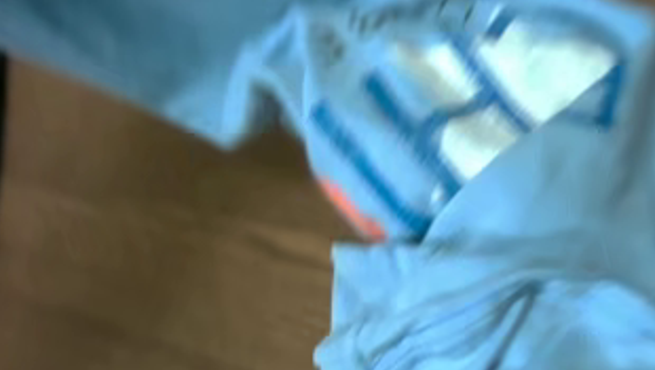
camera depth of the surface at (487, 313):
7.9 inches.
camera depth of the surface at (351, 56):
9.2 inches.
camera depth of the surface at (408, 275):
8.6 inches.
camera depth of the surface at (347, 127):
9.0 inches.
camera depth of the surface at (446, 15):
9.2 inches.
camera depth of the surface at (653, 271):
7.7 inches.
